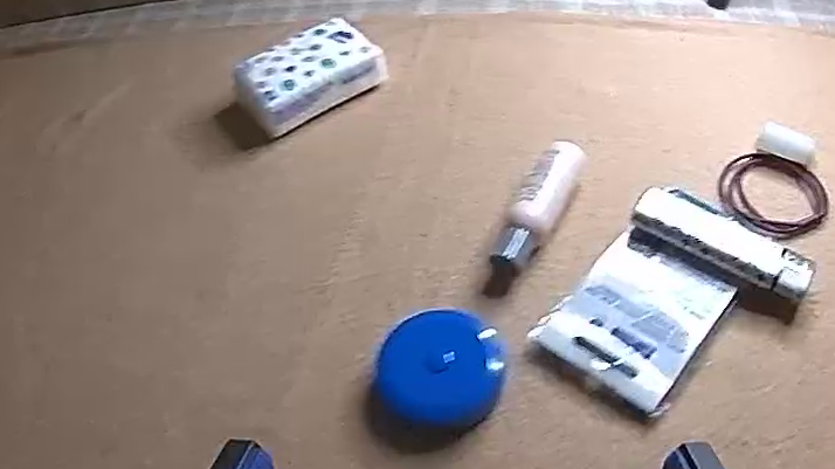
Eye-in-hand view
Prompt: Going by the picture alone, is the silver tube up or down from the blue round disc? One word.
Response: up

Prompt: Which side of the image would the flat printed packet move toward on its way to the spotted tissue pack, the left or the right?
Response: left

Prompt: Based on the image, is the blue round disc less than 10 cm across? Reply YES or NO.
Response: YES

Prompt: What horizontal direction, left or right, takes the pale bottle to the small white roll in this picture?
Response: right

